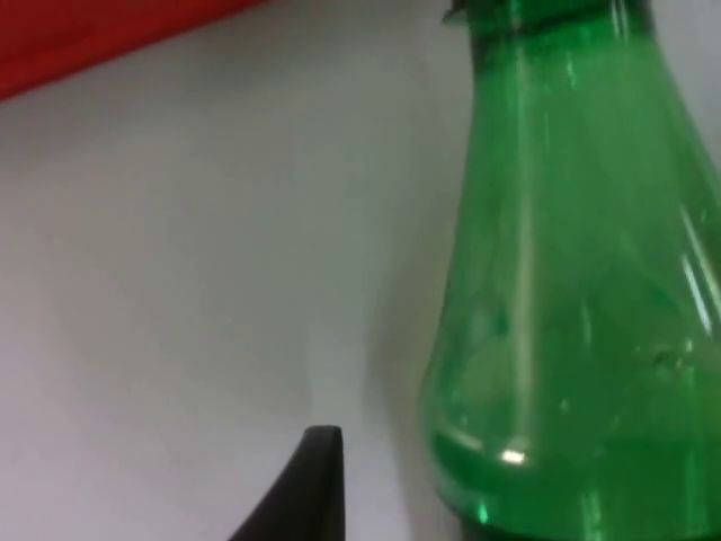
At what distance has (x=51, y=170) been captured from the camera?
12.9 centimetres

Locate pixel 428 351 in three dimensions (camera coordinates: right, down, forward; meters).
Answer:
(0.013, 0.014, 0.142)

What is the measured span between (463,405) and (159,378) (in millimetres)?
61

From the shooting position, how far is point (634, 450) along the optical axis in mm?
136

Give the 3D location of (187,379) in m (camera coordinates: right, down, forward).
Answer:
(-0.035, 0.019, 0.138)

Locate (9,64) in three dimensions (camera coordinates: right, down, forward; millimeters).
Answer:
(-60, -37, 118)

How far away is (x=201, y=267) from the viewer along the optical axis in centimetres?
13.5

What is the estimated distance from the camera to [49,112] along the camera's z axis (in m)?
0.13

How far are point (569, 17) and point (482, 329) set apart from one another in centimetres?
6.1

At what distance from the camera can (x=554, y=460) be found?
13.7 centimetres

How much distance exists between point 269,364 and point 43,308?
0.145ft

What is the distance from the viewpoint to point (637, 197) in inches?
5.27

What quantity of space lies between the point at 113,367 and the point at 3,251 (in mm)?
30

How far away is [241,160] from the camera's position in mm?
132

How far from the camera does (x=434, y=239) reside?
0.14 metres

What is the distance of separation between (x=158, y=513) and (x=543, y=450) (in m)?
0.08

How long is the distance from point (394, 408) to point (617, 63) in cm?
8.0

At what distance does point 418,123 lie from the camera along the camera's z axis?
0.13 metres
